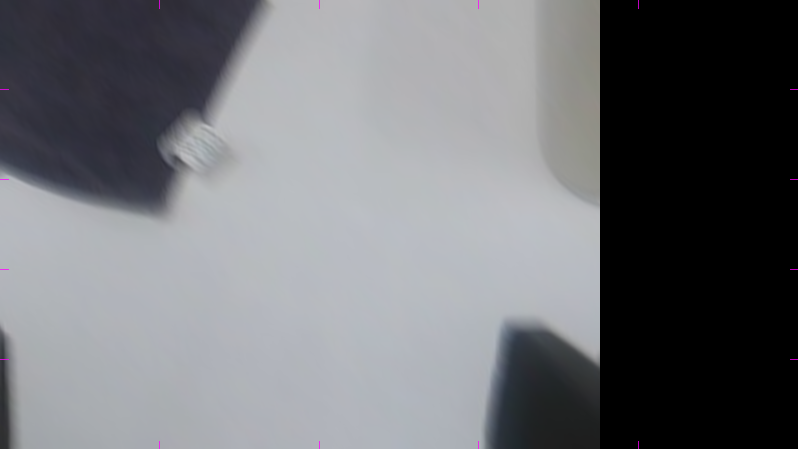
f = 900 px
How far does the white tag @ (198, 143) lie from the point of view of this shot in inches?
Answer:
17.3 in
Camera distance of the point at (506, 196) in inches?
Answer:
17.4 in
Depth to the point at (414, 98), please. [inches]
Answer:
18.7 in
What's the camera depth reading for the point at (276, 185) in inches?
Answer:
17.4 in
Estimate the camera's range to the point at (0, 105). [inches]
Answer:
18.3 in
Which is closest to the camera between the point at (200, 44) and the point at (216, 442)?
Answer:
the point at (216, 442)
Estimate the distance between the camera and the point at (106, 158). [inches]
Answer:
17.6 in
